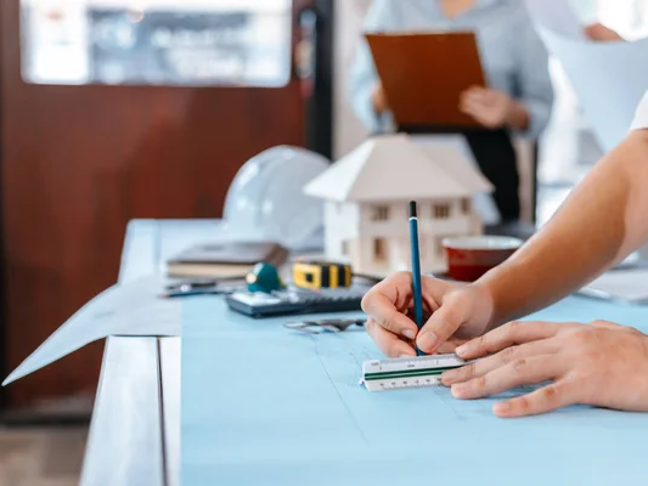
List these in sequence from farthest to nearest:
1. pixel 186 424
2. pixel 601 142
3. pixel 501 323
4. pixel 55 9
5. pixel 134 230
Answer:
pixel 55 9 > pixel 134 230 > pixel 601 142 > pixel 501 323 > pixel 186 424

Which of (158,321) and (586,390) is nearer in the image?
(586,390)

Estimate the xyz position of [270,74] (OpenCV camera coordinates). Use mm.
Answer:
(-192, -603, 3215)

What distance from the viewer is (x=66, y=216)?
312 cm

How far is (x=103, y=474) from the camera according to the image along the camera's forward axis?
1.96 feet

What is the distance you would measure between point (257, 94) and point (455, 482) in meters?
2.70

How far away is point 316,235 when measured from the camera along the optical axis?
180cm

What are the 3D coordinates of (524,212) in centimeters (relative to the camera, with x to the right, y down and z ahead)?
(72, -11, 323)

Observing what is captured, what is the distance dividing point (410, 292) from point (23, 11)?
2531 millimetres

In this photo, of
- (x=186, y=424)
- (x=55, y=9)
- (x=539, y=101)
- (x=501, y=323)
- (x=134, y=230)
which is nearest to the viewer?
(x=186, y=424)

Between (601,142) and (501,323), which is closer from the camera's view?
(501,323)

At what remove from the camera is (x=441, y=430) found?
0.69 metres

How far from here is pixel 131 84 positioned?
3.10 m

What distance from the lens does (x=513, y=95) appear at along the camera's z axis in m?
2.65

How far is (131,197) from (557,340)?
2545 mm

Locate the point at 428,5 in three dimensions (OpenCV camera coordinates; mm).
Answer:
(307, -698, 2638)

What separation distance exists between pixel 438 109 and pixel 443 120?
0.14 feet

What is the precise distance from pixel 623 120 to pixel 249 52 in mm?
1963

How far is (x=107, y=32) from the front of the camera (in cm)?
314

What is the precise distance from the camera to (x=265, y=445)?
66cm

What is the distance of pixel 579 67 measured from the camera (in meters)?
1.44

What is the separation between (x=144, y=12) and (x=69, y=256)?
899 mm

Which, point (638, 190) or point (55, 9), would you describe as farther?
point (55, 9)
